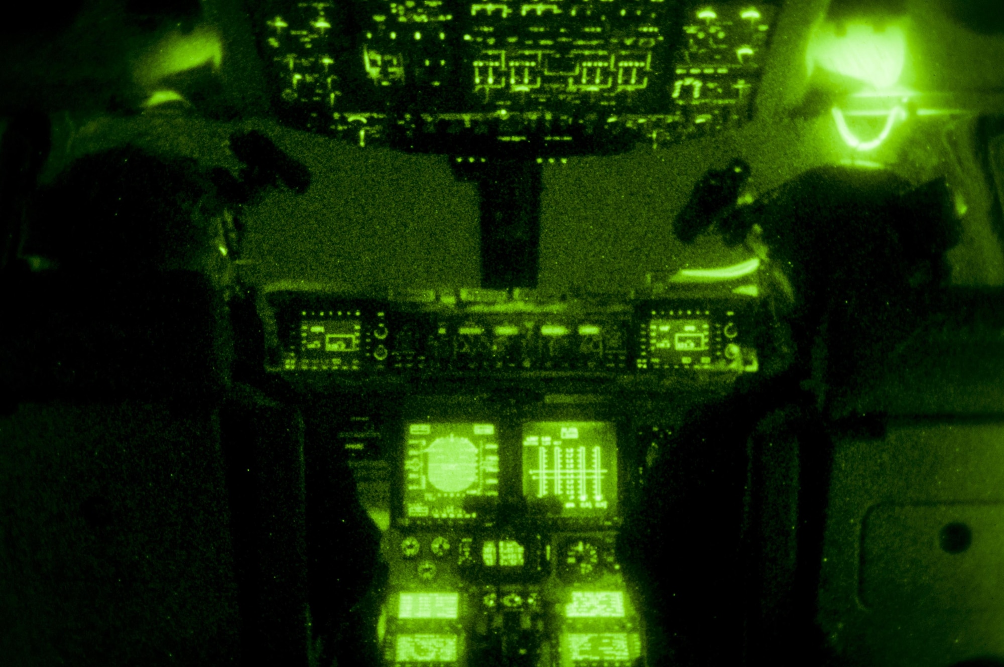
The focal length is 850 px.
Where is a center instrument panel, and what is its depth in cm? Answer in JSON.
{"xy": [511, 339], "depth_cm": 137.5}
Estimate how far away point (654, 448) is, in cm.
145.1
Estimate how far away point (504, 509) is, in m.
1.452
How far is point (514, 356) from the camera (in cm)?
137.5
